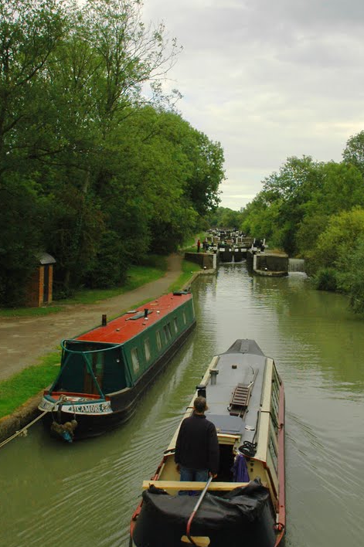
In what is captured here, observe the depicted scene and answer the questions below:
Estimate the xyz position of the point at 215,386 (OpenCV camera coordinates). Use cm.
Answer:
(56, 190, 1000)

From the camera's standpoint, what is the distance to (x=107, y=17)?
2694 centimetres

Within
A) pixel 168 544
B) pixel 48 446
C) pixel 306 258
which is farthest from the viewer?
pixel 306 258

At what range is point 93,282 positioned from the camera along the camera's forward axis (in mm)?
28901

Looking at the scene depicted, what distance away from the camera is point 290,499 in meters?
8.29

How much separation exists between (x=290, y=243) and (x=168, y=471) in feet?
186

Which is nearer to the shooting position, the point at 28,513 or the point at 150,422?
the point at 28,513

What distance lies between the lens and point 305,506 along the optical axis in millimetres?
8117

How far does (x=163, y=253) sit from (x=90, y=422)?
3831 centimetres

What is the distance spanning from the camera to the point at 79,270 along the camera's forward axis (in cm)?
2629

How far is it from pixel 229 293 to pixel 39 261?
16.2 meters

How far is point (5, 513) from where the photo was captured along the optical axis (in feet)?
25.6

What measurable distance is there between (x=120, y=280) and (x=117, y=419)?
63.7 ft

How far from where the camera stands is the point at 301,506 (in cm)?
812

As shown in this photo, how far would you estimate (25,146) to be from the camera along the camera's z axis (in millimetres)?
20181

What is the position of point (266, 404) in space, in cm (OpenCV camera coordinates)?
(133, 207, 941)

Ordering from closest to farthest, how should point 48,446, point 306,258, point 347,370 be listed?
point 48,446
point 347,370
point 306,258

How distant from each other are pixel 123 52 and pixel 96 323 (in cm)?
1459

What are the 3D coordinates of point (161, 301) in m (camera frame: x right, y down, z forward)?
(-0.66, 0.94, 19.95)

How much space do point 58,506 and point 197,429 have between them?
2.77 meters

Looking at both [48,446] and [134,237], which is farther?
[134,237]

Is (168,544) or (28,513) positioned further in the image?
(28,513)

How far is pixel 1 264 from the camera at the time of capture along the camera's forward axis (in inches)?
825
